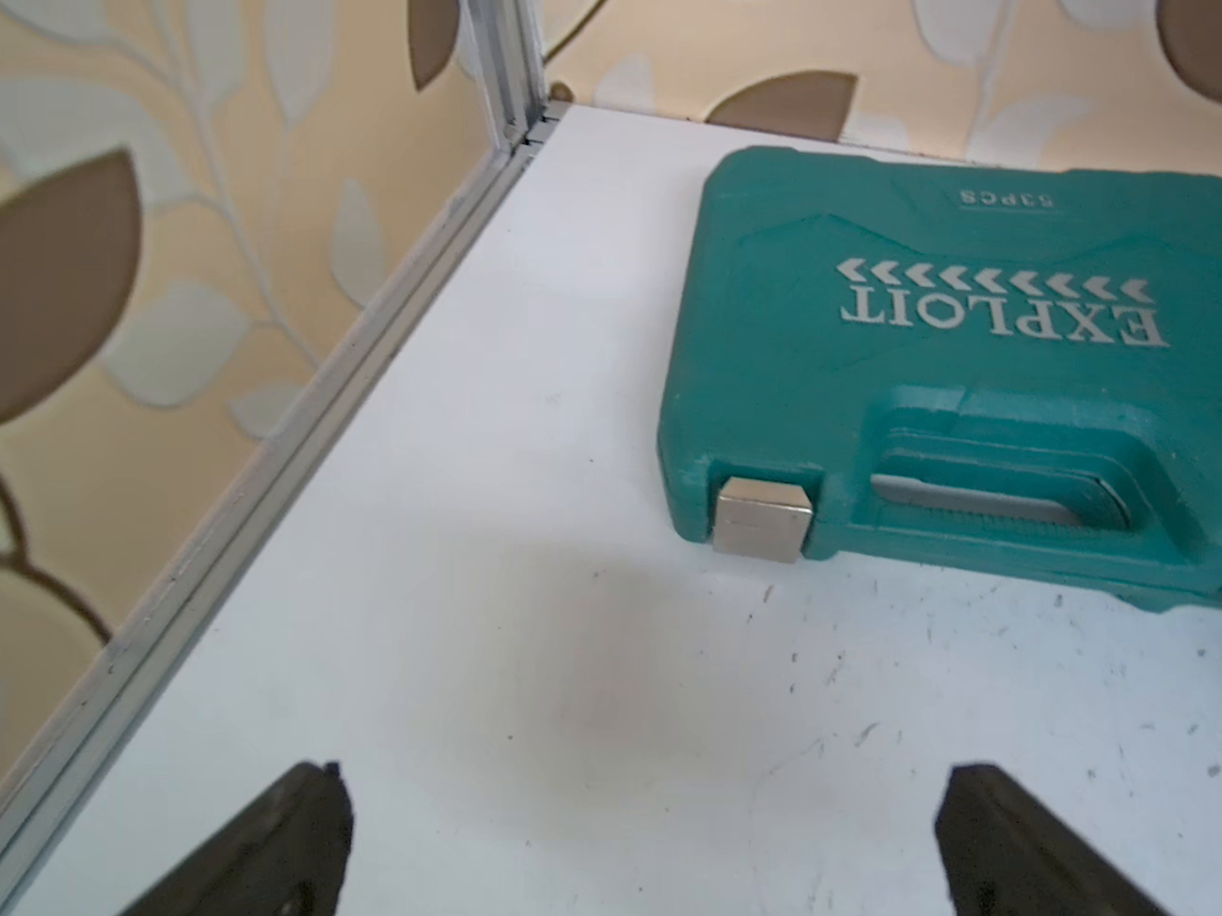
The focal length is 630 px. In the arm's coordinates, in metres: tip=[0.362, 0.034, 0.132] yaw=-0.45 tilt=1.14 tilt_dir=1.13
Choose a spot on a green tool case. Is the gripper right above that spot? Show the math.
Green tool case: pixel (1016, 364)
Where the gripper would land: (651, 884)
Gap right in the picture ≈ 0.133 m
Gap up in the picture ≈ 0.142 m
Picture right, in the arm's axes = (cos(yaw), sin(yaw)) = (cos(-0.45), sin(-0.45)) = (0.900, -0.435)
Picture up, in the arm's axes = (-sin(yaw), cos(yaw)) = (0.435, 0.900)
Move = gap right × picture right + gap up × picture up = 0.133 × (0.900, -0.435) + 0.142 × (0.435, 0.900) = (0.181, 0.070) m
Goal = tip + move = (0.362, 0.034) + (0.181, 0.070) = (0.543, 0.104) m
Length of the move = √(0.181² + 0.070²) = 0.194 m
Lined up (within 0.02 m)? 0.194 ≥ 0.02, so no
